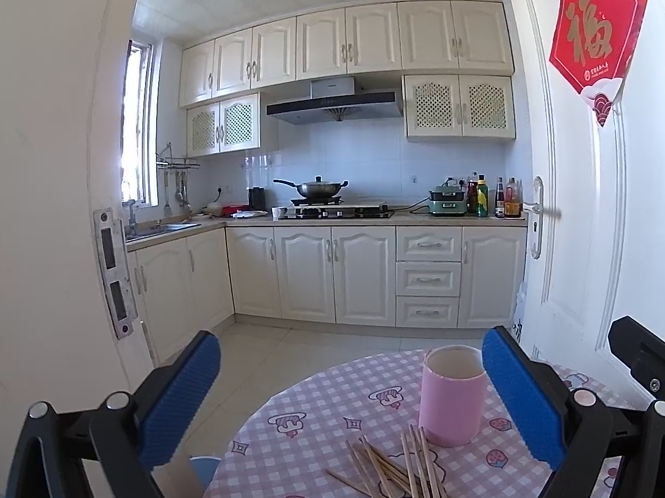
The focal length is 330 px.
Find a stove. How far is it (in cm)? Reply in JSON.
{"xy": [330, 212], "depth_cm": 217.3}
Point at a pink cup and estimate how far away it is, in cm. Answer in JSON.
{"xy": [454, 388], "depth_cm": 31.1}
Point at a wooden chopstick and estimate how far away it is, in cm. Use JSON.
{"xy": [374, 496], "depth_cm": 25.3}
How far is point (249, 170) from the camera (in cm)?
266.1
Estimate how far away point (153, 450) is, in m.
0.06
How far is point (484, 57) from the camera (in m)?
1.76
